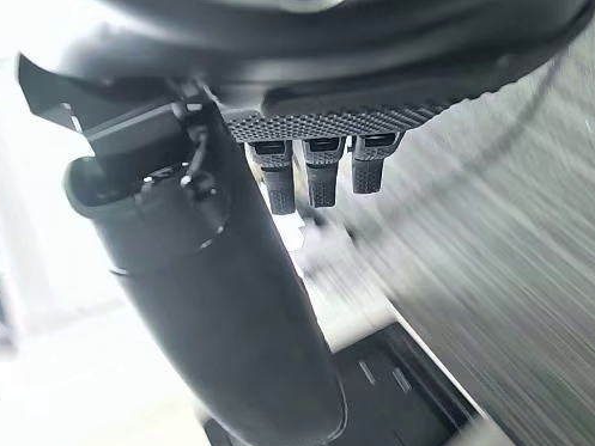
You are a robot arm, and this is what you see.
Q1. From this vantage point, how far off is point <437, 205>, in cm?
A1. I'd say 76.7 centimeters.

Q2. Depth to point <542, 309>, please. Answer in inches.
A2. 25.7 inches.

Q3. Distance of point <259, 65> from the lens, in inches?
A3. Point <259, 65> sits about 2.1 inches away.

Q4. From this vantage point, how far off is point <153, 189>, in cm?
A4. I'd say 6.1 centimeters.

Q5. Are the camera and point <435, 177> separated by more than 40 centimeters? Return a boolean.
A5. true

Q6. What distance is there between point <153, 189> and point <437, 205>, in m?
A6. Around 0.772 meters.

